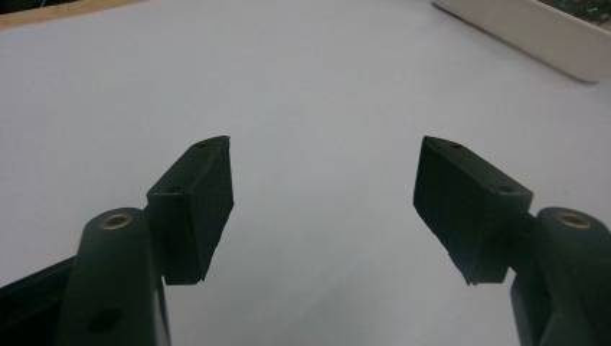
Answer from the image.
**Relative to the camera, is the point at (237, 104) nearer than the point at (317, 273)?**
no

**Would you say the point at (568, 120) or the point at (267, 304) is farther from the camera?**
the point at (568, 120)

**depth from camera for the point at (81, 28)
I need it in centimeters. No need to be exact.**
29 cm

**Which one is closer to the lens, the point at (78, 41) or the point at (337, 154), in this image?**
the point at (337, 154)

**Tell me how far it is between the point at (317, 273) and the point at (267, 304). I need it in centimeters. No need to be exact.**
3 cm

